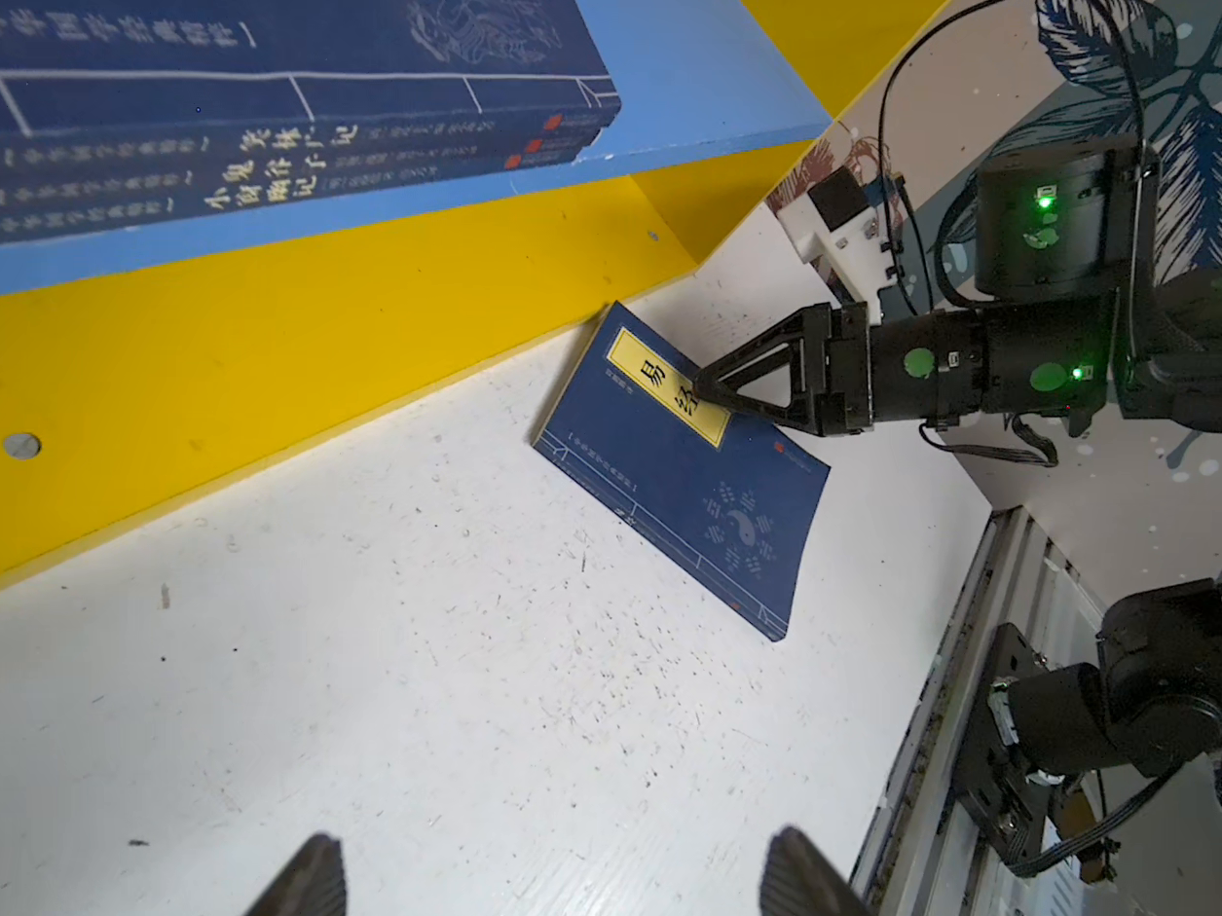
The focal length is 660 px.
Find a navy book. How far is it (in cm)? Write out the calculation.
Pixel: (688, 467)
Edges: (573, 375), (801, 554)
Size in pixels = √((801 - 573)² + (554 - 375)²) = 290 px
Real size ≈ 19.0 cm
Depth = focal length × real size / size in pixels = 660 × 19.0 / 290 = 43.2 cm
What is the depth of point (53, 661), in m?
0.208
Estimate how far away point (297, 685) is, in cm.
24.3
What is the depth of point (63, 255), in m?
0.120
